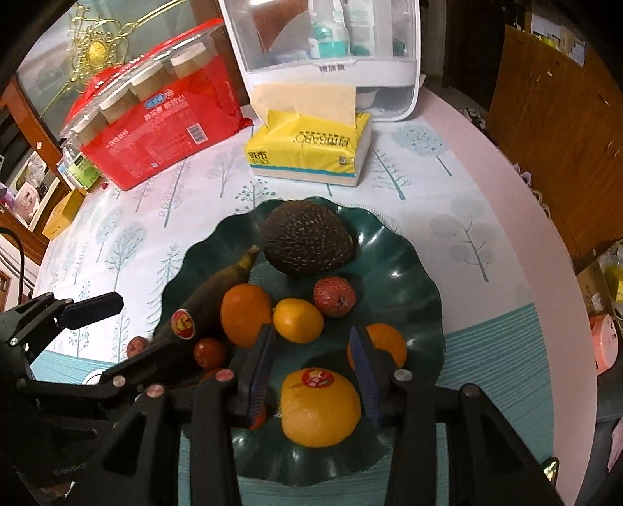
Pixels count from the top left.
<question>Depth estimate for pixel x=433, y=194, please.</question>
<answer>232mm</answer>
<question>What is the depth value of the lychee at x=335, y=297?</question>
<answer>164mm</answer>
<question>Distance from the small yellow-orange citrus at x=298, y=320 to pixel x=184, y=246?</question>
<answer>182mm</answer>
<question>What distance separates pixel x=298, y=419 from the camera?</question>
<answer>116mm</answer>
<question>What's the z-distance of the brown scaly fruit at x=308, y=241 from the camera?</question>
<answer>164mm</answer>
